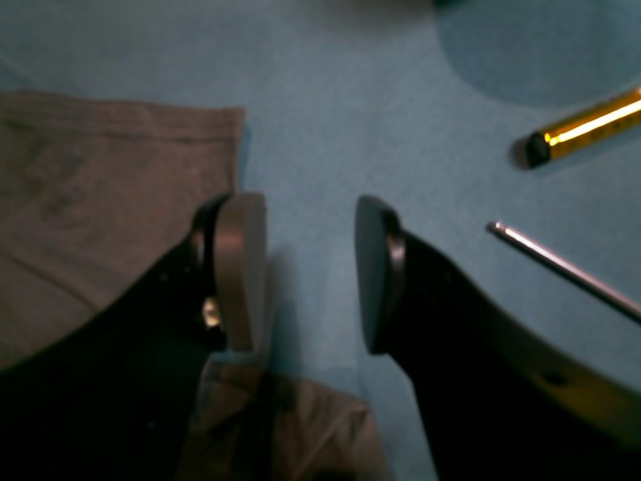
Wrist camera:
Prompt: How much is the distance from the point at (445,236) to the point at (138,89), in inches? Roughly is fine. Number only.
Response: 7

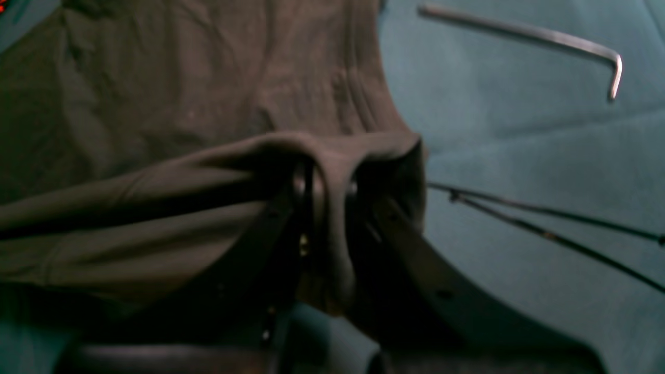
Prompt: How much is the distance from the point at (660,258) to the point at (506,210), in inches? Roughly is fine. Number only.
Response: 3

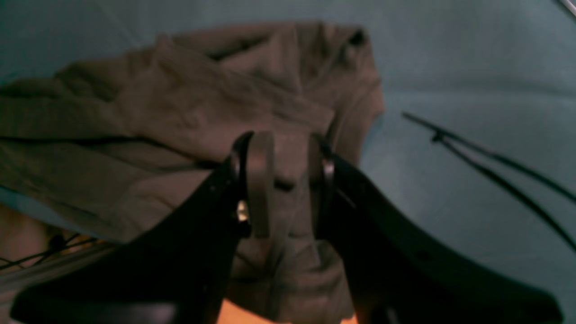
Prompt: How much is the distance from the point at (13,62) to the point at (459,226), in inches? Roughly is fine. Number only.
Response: 20

